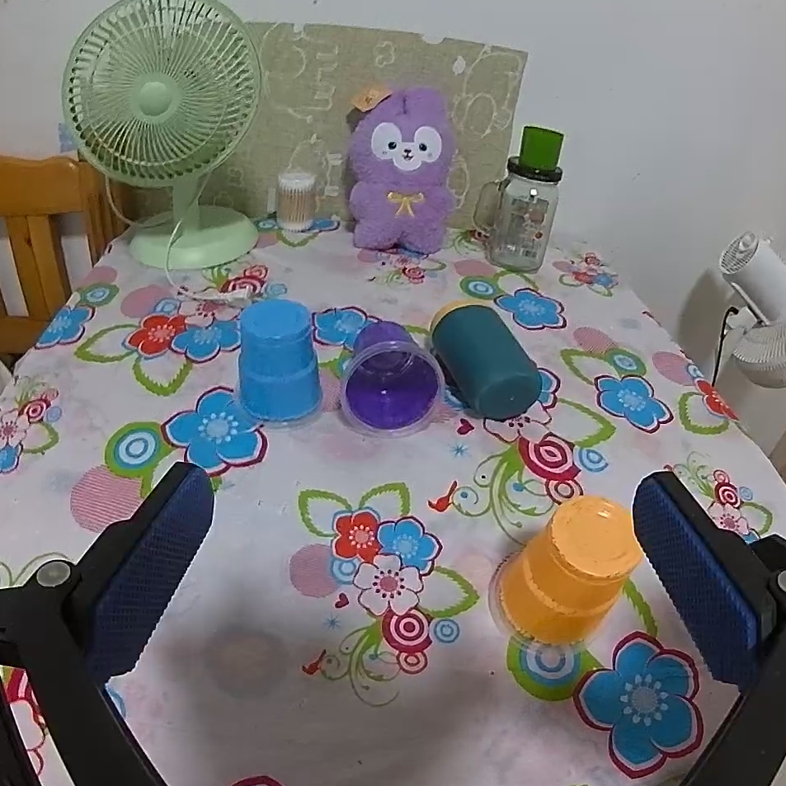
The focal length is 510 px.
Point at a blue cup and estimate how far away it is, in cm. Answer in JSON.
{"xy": [280, 362], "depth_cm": 35.2}
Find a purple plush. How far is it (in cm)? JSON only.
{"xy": [403, 146], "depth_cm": 62.6}
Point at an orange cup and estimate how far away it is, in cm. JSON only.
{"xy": [559, 589], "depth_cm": 22.5}
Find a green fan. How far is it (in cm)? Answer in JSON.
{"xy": [160, 82], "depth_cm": 40.9}
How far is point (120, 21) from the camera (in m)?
0.372
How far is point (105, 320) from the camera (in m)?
0.457
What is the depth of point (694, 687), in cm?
21.7
